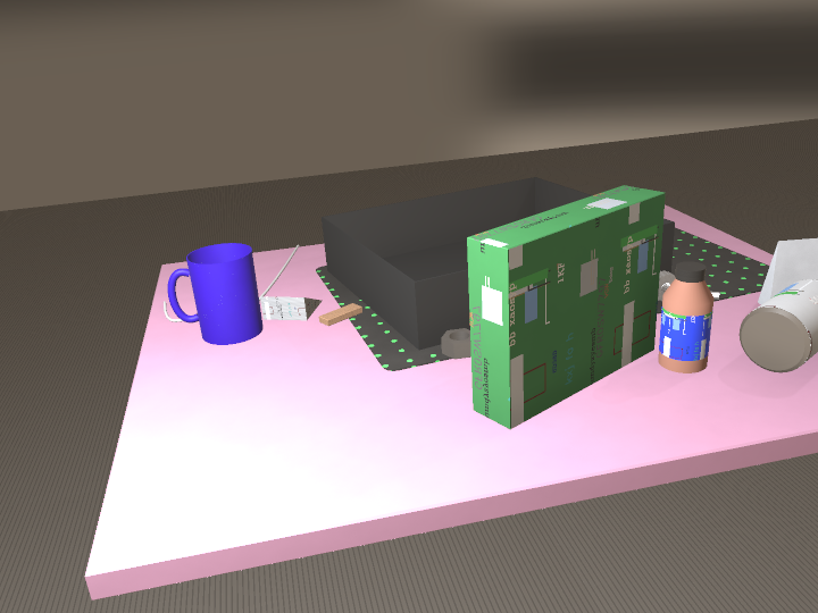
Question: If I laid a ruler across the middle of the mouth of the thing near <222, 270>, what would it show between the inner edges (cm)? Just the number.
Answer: 8.0

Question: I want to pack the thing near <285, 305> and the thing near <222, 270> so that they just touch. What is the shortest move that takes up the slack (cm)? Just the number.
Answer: 0.9

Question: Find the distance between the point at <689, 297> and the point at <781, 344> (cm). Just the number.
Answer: 10.8

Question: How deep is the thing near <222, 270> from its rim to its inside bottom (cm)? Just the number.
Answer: 10.3

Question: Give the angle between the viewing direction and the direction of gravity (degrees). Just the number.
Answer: 67

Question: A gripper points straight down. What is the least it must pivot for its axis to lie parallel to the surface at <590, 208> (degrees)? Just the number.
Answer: 90

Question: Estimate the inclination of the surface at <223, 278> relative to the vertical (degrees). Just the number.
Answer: 1

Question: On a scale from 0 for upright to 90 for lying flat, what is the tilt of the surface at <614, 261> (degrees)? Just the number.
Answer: 0

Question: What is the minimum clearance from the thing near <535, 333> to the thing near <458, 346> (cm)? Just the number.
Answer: 8.5

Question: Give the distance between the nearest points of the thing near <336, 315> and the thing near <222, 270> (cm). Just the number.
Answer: 7.5

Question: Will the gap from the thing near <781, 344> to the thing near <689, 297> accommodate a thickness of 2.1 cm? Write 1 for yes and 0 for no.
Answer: 1

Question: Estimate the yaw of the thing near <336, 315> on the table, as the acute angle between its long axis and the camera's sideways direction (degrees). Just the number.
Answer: 42

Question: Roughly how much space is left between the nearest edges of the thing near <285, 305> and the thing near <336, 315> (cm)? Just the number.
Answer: 2.3

